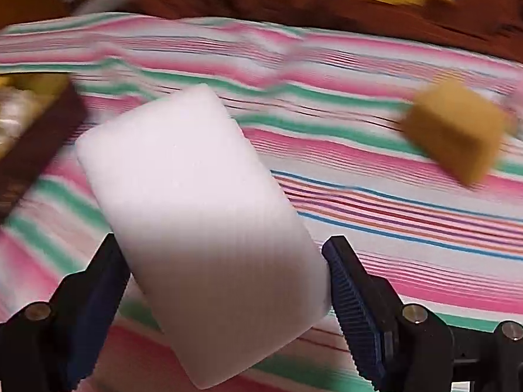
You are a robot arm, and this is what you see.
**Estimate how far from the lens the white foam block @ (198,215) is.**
10.7 cm

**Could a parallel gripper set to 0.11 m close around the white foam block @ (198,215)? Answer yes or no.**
yes

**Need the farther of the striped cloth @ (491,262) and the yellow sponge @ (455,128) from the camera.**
the yellow sponge

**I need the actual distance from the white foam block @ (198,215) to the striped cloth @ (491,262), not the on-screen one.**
18.3 cm

